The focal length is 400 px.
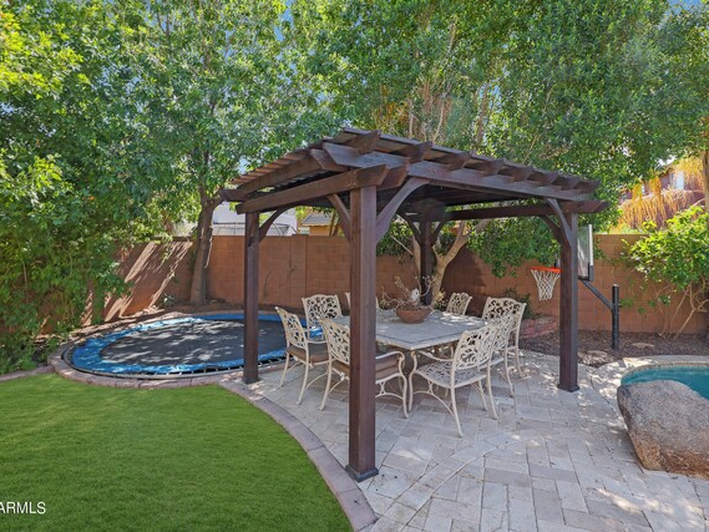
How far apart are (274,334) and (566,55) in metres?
6.92

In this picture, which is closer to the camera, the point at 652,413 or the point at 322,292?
the point at 652,413

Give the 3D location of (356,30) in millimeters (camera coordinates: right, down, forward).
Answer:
(45, -4360, 7320)

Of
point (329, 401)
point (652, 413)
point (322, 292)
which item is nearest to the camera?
point (652, 413)

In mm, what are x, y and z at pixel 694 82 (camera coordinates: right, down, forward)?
(5329, -2870, 6188)

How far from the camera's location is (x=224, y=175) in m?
7.76

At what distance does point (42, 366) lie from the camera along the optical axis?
5.65 meters

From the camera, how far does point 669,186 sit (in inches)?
601

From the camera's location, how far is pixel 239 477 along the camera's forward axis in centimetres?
295

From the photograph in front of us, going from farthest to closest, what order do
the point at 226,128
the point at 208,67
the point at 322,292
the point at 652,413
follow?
the point at 322,292, the point at 208,67, the point at 226,128, the point at 652,413

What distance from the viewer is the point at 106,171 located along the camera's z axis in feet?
18.9

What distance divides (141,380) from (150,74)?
5.09 metres

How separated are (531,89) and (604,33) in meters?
1.16

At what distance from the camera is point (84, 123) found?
580 cm

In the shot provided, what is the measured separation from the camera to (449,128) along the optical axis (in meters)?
7.48

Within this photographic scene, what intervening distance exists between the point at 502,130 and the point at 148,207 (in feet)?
24.3

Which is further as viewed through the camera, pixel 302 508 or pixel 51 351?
pixel 51 351

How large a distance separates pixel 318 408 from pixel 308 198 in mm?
2211

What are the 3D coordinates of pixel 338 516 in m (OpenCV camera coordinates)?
(-0.11, 1.62, 2.56)

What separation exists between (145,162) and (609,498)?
6786mm

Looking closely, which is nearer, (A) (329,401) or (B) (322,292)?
(A) (329,401)

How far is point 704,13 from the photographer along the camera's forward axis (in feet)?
20.2

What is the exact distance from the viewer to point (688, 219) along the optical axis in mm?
7120
